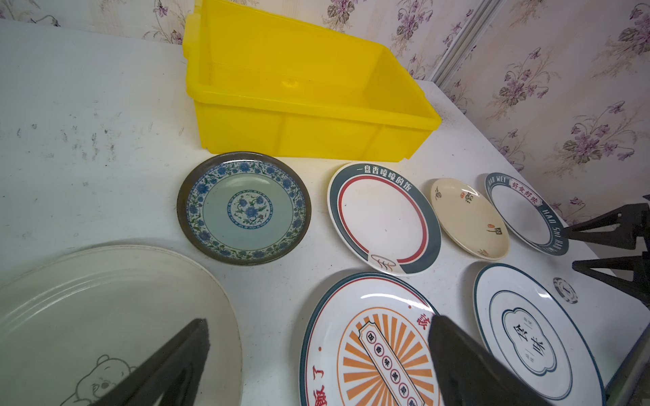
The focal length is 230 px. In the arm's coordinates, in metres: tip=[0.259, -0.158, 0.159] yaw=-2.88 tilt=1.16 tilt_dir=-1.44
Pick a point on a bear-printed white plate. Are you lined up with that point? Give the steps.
Bear-printed white plate: pixel (105, 316)
Spot straight below the gripper: (272, 366)
Gap right in the picture ~ -0.142 m
Gap up in the picture ~ 0.029 m
Picture right, in the arm's axes = (cos(yaw), sin(yaw)) = (cos(-2.88), sin(-2.88)) = (-0.966, -0.259)
Picture up, in the arm's axes = (-sin(yaw), cos(yaw)) = (0.259, -0.966)
Move = gap right * picture right + gap up * picture up = -0.142 * (-0.966, -0.259) + 0.029 * (0.259, -0.966) = (0.145, 0.009) m
New position = tip + move = (0.259, -0.158) + (0.145, 0.009) = (0.404, -0.149) m
Length of the move = sqrt(0.145**2 + 0.009**2) = 0.145 m
Lined up (within 0.02 m)? 0.145 >= 0.02, so no
